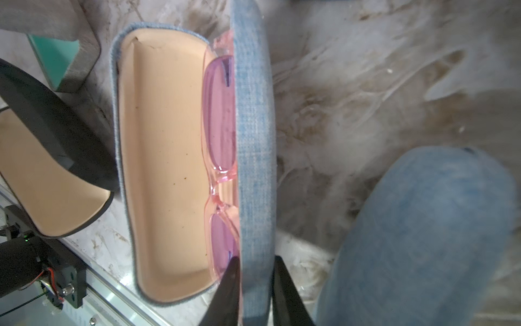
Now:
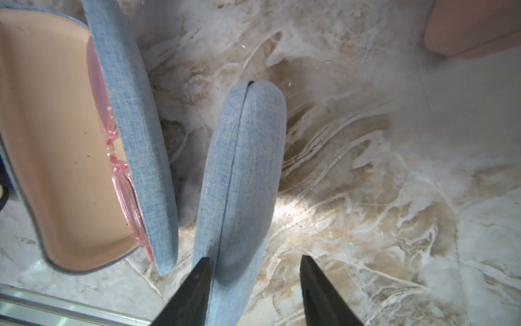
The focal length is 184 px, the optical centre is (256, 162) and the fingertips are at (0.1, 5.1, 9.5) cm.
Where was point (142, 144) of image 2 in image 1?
[262, 210]
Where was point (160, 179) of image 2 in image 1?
[270, 253]
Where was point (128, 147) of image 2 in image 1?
[245, 212]
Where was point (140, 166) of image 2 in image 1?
[253, 237]
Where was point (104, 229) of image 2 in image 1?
[186, 257]
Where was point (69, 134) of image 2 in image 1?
[173, 157]
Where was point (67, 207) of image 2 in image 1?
[160, 230]
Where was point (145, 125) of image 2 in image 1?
[269, 186]
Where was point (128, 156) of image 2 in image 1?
[243, 222]
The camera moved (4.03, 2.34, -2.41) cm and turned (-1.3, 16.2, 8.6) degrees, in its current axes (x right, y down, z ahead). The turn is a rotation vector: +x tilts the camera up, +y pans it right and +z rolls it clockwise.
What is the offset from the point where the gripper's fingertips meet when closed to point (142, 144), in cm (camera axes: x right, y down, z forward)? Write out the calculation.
In image 1: (262, 210)
Lens distortion: small
With the camera's turn undone = (262, 210) rotated by (1.3, -16.2, -8.6) degrees = (216, 209)
Disparity in x = 216 - 142 = 74 px
Pixels from centre = 216 - 256 = -40 px
Depth = (focal length * move right - pixels from centre * move ahead) / disparity = (184 * 4.03 - (-40) * (-2.41)) / 74 = (741.52 - 96.4) / 74 = 645.12 / 74 = 8.7 cm
Right of the camera = (x - centre x) * depth / focal length = (142 - 256) * 8.7 / 184 = -5.4 cm
Down from the camera = (y - centre y) * depth / focal length = (144 - 162) * 8.7 / 184 = -0.9 cm
Offset = (right, down, depth) - fingertips = (-5.4, -0.9, 8.7) - (0.1, 5.1, 9.5) = (-5.5, -6.0, -0.8) cm
Between the fingers? no
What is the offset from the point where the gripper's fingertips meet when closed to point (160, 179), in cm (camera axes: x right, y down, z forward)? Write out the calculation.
In image 1: (270, 253)
Lens distortion: small
With the camera's turn undone = (270, 253) rotated by (1.3, -16.2, -8.6) degrees = (231, 249)
Disparity in x = 231 - 160 = 71 px
Pixels from centre = 231 - 256 = -25 px
Depth = (focal length * move right - pixels from centre * move ahead) / disparity = (184 * 4.03 - (-25) * (-2.41)) / 71 = (741.52 - 60.25) / 71 = 681.27 / 71 = 9.6 cm
Right of the camera = (x - centre x) * depth / focal length = (160 - 256) * 9.6 / 184 = -5.0 cm
Down from the camera = (y - centre y) * depth / focal length = (179 - 162) * 9.6 / 184 = 0.9 cm
Offset = (right, down, depth) - fingertips = (-5.0, 0.9, 9.6) - (0.1, 5.1, 9.5) = (-5.1, -4.2, 0.1) cm
Between the fingers? no
